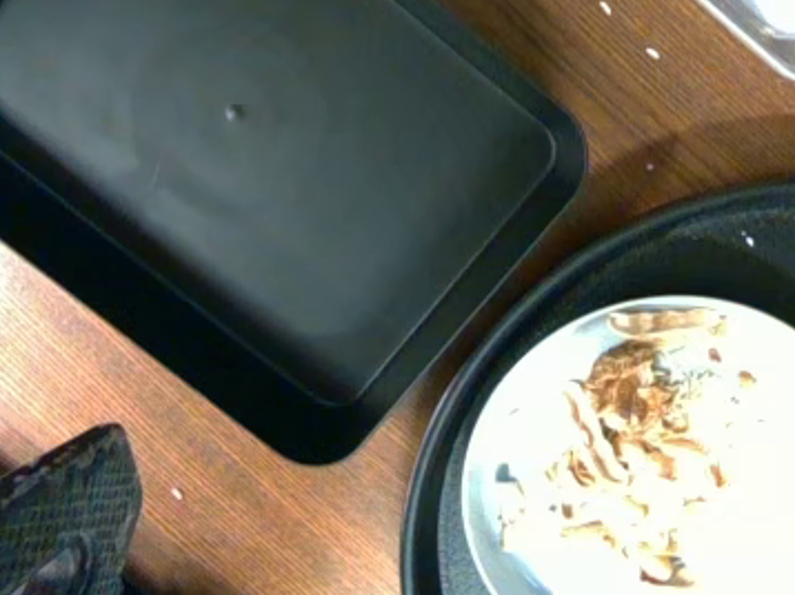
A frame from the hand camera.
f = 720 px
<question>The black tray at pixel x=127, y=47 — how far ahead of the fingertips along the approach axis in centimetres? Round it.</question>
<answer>about 25 centimeters</answer>
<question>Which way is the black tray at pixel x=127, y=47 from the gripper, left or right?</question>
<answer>left</answer>
